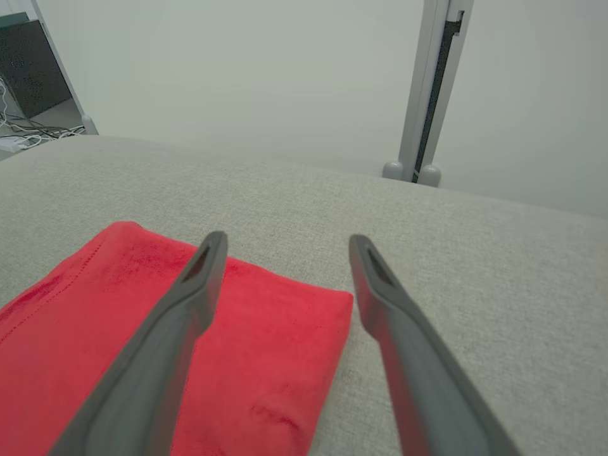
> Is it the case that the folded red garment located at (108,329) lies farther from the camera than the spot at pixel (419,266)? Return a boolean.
False
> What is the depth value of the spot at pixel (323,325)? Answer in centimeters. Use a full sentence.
From the viewpoint of this photo, the spot at pixel (323,325) is 18.0 cm away.
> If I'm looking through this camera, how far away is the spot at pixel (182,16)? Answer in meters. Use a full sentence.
The camera is separated from the spot at pixel (182,16) by 0.645 m.
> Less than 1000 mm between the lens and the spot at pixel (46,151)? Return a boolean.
True
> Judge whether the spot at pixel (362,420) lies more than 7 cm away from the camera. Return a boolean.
True
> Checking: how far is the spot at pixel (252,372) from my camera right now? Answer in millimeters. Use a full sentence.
The camera is separated from the spot at pixel (252,372) by 155 mm.
